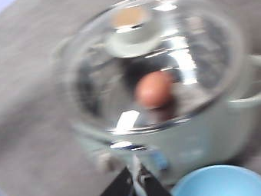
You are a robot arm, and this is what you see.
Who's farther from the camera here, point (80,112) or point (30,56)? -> Point (30,56), by depth.
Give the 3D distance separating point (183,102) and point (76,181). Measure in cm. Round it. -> 19 centimeters or so.
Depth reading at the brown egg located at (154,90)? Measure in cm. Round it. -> I'd say 45 centimeters.
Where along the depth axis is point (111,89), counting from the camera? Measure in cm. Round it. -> I'd say 51 centimeters.
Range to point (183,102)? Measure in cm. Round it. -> Close to 50 centimeters.
